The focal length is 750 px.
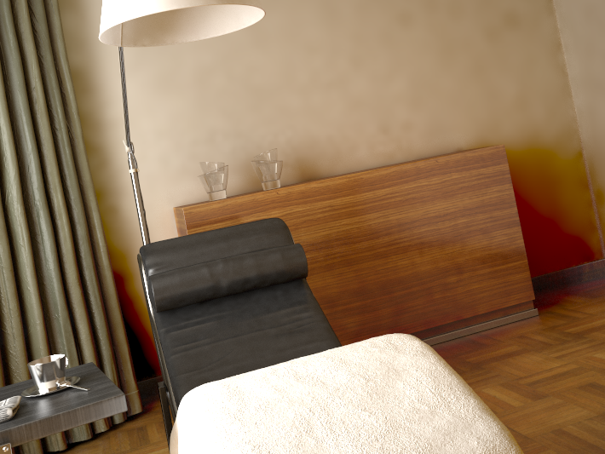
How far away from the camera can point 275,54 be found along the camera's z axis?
3954 millimetres

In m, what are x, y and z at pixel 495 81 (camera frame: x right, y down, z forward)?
(1.13, -0.85, 4.31)

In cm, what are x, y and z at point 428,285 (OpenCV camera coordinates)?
(62, 29, 374)

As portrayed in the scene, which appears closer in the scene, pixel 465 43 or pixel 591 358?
pixel 591 358

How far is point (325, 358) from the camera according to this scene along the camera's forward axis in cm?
187

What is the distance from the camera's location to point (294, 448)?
1574mm

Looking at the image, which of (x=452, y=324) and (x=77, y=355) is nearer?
(x=77, y=355)

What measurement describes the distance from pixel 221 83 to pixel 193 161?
434 millimetres

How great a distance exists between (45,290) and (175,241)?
0.75m

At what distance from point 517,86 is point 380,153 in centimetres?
97

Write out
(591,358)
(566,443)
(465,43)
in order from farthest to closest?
(465,43)
(591,358)
(566,443)

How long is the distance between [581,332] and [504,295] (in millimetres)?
477

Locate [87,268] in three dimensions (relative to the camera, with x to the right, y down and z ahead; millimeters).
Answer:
(-955, 180, 3431)

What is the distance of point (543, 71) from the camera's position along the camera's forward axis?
14.4ft

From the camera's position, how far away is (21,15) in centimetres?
328

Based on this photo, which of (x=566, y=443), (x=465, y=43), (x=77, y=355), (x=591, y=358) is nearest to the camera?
(x=566, y=443)

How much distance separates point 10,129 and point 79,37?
0.76 m

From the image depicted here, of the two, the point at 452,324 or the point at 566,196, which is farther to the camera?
the point at 566,196

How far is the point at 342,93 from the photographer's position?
406cm

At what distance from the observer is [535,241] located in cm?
440

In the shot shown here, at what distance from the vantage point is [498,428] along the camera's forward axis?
1584 mm

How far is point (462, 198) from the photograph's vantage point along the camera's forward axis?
3782mm

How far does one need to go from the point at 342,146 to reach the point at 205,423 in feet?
8.45
